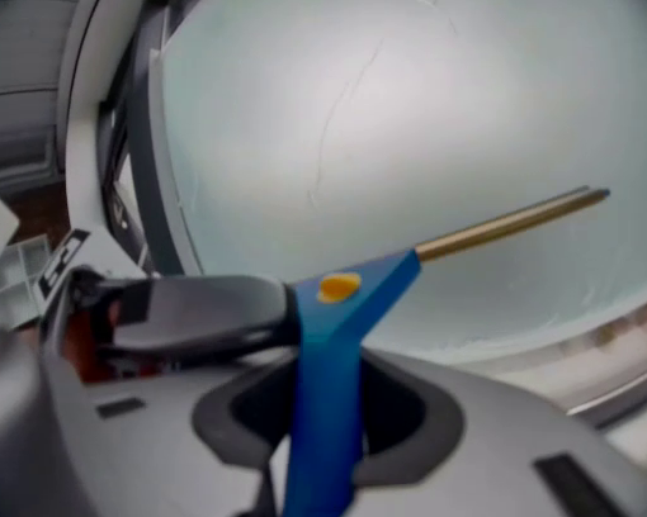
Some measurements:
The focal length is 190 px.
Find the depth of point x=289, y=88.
around 28.6 cm

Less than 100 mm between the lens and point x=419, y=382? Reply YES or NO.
YES

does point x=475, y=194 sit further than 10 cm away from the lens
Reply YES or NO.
YES

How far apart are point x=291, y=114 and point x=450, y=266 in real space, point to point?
around 38.7 cm

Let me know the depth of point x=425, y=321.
around 31.4 cm

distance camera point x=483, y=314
around 26.4 cm

